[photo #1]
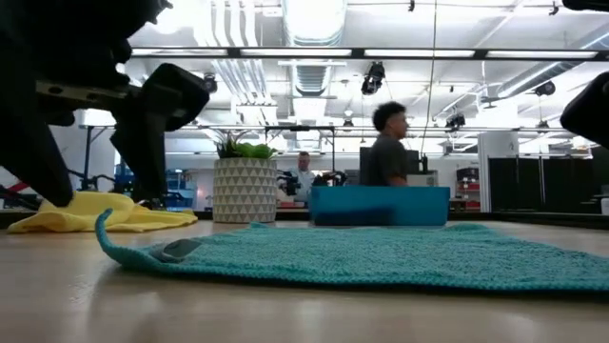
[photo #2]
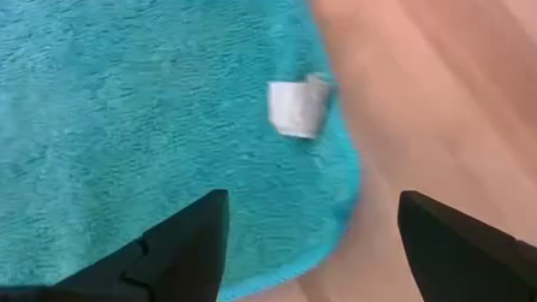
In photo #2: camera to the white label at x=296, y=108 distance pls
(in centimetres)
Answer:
15.4 cm
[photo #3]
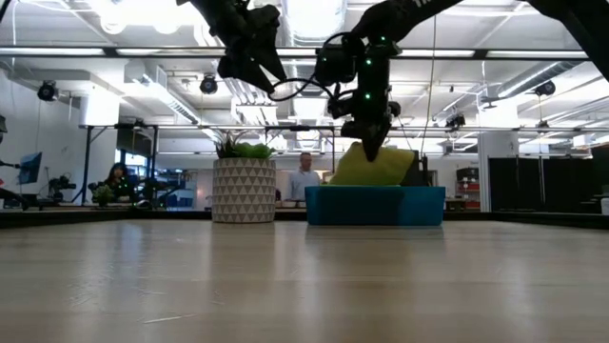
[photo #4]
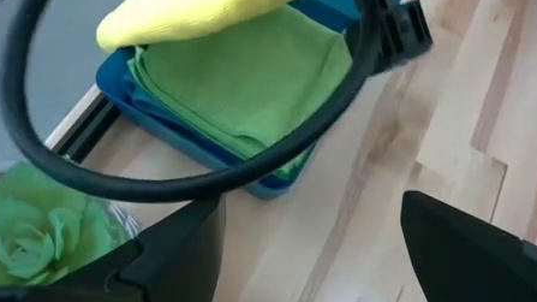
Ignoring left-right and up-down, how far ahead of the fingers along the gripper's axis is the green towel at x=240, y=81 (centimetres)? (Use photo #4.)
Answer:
24.8 cm
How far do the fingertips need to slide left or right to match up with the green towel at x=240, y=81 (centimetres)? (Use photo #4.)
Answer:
4.6 cm to the left
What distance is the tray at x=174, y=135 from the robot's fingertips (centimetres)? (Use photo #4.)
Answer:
24.5 cm
